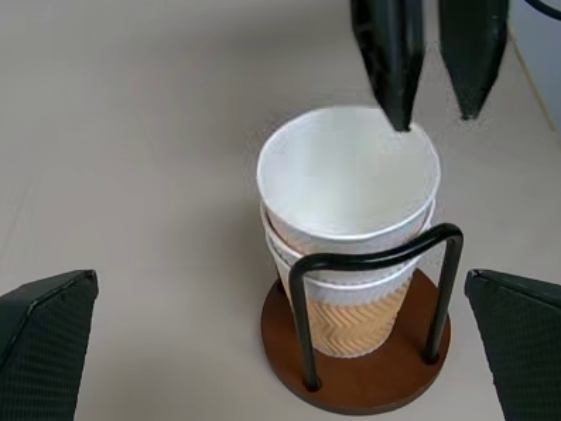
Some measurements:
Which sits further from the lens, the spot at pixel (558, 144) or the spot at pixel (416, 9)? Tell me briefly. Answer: The spot at pixel (558, 144) is the farther one.
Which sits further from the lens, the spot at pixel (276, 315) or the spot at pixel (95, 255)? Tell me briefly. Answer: The spot at pixel (95, 255) is the farther one.
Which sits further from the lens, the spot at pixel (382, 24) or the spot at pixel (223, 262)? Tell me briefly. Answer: The spot at pixel (223, 262) is the farther one.
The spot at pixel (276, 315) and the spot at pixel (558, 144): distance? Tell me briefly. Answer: They're about 23.2 centimeters apart.
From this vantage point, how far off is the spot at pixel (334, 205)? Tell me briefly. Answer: Looks like 27.7 centimeters.
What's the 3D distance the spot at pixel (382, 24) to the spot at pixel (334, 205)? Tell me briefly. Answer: Around 10.1 centimeters.
